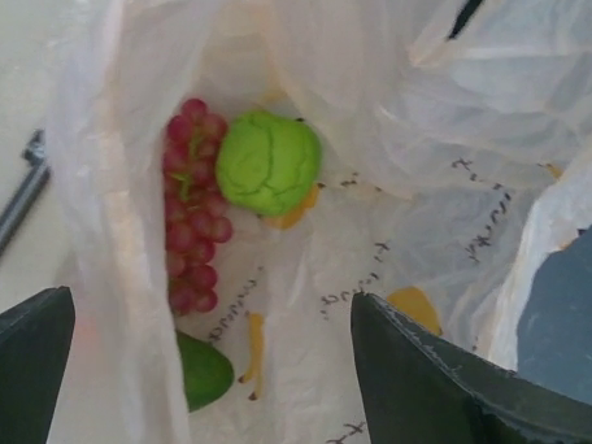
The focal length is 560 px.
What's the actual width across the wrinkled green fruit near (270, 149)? 6.3cm.
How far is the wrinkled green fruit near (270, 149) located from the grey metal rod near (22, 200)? 15.9cm.
